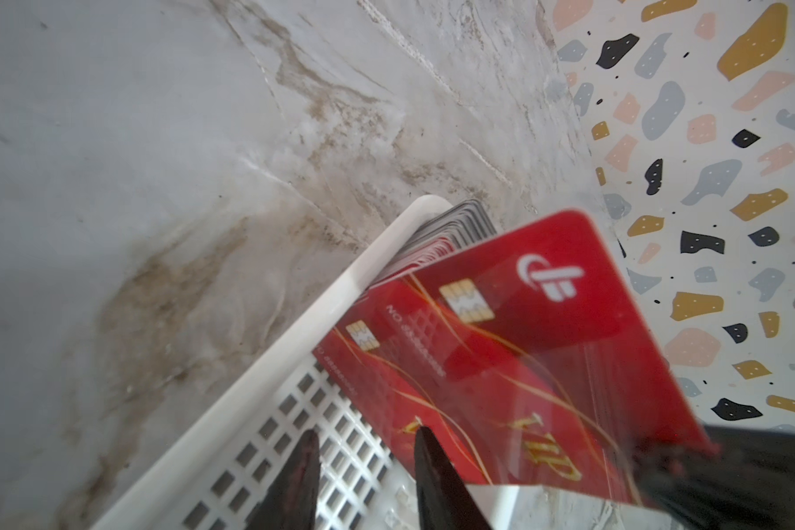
- Vertical offset of the white basket at pixel [202, 494] w.r.t. gripper axis, gripper frame. Use a full sentence.
- From the hand camera's perspective, the white basket at pixel [202, 494] is offset from the gripper centerline by 0.5cm down.
- If I wanted my jaws lined up with the white basket at pixel [202, 494], how far would I slide sideways? Use a full sentence.
- The lateral shift required before the jaws line up with the white basket at pixel [202, 494] is 4.9cm left.
